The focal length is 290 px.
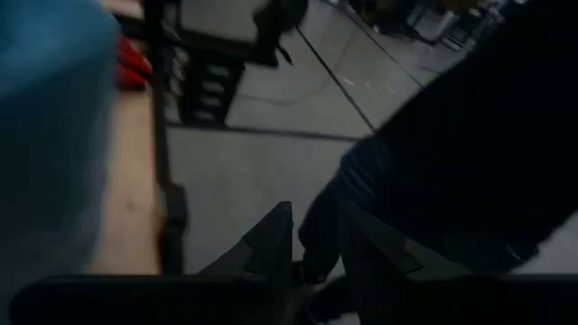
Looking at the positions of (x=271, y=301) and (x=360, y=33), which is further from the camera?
(x=360, y=33)

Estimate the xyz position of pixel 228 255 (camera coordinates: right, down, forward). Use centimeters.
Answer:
(-1.4, 2.0, 6.6)

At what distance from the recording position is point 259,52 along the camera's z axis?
2.243 ft

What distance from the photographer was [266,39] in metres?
0.67

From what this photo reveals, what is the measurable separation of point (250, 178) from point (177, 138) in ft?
1.55

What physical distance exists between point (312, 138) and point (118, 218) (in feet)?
6.23

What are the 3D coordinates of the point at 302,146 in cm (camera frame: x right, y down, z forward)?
(8.3, -12.9, 204.8)

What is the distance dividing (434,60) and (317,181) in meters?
3.96

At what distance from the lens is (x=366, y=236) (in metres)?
0.08

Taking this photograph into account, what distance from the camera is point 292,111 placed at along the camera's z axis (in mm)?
2270

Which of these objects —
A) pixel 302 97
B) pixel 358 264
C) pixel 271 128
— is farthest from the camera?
pixel 302 97

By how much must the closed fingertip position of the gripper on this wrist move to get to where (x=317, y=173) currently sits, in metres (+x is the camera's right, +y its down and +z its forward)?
(0.161, 0.037, 1.793)

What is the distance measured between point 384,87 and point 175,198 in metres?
3.31

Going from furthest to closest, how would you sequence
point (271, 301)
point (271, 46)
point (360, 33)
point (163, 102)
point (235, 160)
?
point (360, 33)
point (235, 160)
point (271, 46)
point (163, 102)
point (271, 301)

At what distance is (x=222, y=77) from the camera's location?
664mm

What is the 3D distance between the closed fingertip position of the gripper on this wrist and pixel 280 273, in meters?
0.04

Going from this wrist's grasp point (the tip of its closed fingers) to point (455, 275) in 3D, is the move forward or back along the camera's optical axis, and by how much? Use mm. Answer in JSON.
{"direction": "back", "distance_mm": 55}

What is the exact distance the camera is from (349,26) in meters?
4.41

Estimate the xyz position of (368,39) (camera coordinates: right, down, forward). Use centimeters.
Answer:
(114.2, -186.9, 431.6)

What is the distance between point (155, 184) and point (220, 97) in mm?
387

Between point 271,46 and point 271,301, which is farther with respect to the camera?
point 271,46

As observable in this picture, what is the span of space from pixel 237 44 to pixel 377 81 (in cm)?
292.9

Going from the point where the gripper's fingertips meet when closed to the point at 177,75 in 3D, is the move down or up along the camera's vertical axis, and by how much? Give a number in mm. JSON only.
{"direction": "up", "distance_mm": 213}

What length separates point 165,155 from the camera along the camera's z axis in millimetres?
382

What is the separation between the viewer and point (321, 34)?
12.172 ft

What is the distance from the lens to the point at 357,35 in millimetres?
4268

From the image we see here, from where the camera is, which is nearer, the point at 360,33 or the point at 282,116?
the point at 282,116
